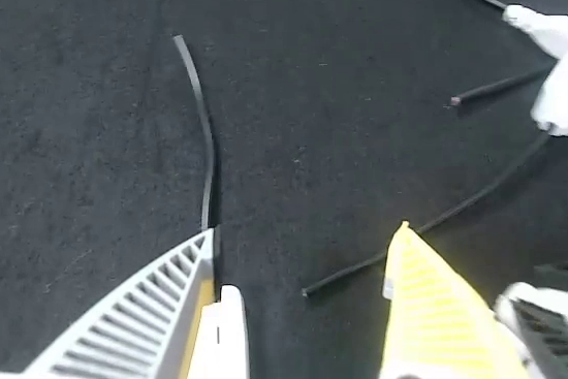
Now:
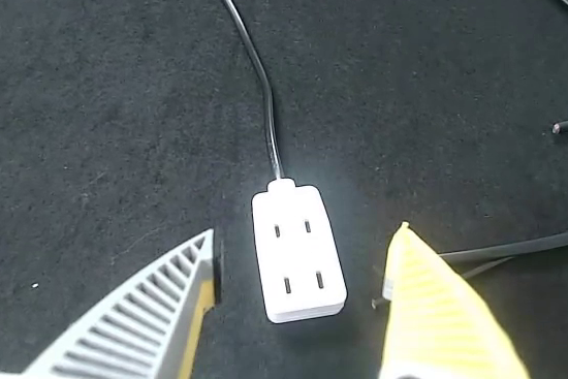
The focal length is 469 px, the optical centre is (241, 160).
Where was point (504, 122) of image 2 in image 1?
[407, 100]
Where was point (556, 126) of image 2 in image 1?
[457, 99]
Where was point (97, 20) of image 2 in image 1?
[8, 50]
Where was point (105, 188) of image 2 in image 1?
[33, 218]
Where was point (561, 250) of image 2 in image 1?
[470, 212]
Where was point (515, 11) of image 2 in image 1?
out of view
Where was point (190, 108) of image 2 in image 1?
[110, 127]
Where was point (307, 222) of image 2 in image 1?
moved
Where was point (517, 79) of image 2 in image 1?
[416, 58]
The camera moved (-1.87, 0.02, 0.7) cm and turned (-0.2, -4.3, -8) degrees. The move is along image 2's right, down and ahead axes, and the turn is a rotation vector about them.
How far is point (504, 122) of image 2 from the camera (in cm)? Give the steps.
Match in image 1: (407, 100)
Lens distortion: small
Without the rotation = (407, 100) rotated by (0.2, 4.3, 8) degrees = (455, 123)
Parallax in x = 455 − 504 = -49 px
Pixels from centre = 455 − 241 = 214 px
Depth = (focal length × move right − pixels from centre × move ahead) ÷ parallax = (469 × (-1.87) − 214 × 0.7) ÷ (-49) = (-877.03 − 149.8) ÷ (-49) = -1026.83 ÷ (-49) = 21.0 cm
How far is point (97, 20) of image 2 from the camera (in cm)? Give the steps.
Match in image 1: (8, 50)
Lens distortion: small
Without the rotation = (8, 50) rotated by (0.2, 4.3, 8) degrees = (67, 24)
Parallax in x = 67 − 97 = -30 px
Pixels from centre = 67 − 241 = -174 px
Depth = (focal length × move right − pixels from centre × move ahead) ÷ parallax = (469 × (-1.87) − (-174) × 0.7) ÷ (-30) = (-877.03 − (-121.8)) ÷ (-30) = -755.23 ÷ (-30) = 25.2 cm
